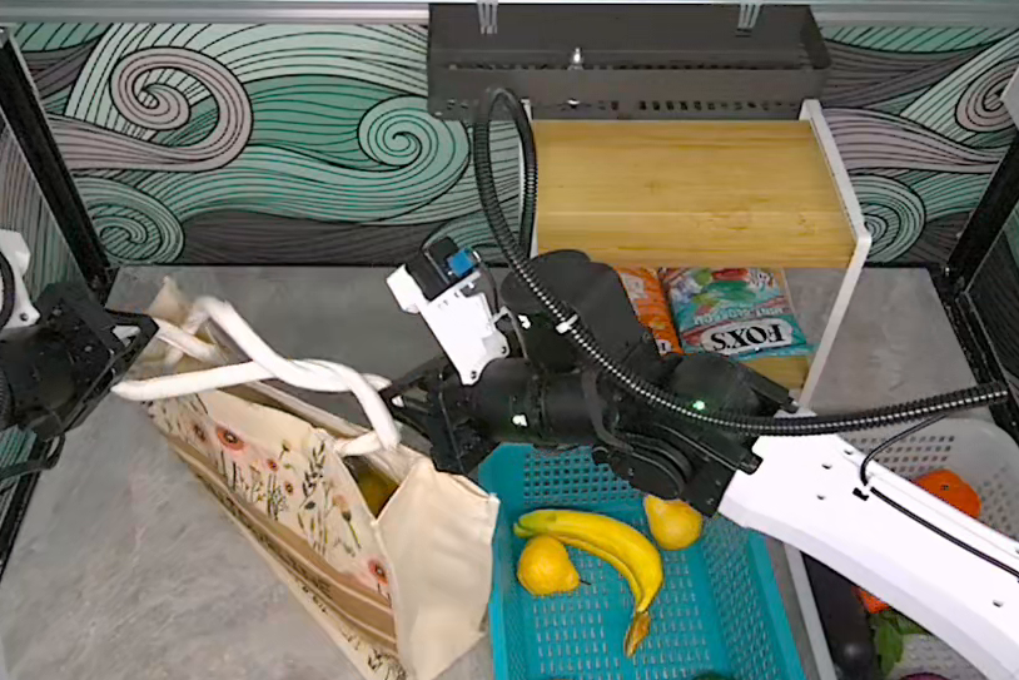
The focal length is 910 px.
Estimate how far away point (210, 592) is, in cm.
93.7
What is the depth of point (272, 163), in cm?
115.9
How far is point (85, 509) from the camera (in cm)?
99.2
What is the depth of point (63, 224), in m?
1.176
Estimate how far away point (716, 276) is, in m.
0.961
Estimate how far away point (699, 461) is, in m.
0.494
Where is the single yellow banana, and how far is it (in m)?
(612, 541), 0.913 m
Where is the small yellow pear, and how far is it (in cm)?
(545, 564), 90.9 cm
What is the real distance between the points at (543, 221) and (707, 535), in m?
0.377
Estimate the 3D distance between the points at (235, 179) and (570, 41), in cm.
46.5
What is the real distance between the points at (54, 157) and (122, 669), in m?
0.613
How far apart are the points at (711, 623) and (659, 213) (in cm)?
41.3
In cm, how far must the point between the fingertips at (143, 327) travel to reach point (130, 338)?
3.6
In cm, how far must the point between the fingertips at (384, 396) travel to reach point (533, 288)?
22.7
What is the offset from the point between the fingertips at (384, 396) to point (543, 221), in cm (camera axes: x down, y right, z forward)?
-14.9, 12.8, 13.1
